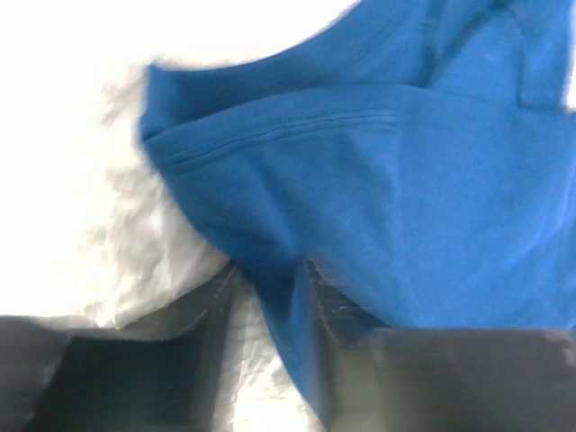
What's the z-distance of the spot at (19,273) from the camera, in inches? Around 4.7 inches
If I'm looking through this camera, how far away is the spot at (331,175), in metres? Around 0.155 metres
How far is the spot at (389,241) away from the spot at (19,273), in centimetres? Around 15.5 centimetres
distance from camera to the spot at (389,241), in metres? Around 0.178 metres
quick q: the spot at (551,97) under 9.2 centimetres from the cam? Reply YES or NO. NO
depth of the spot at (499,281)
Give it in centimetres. Around 23.0 centimetres
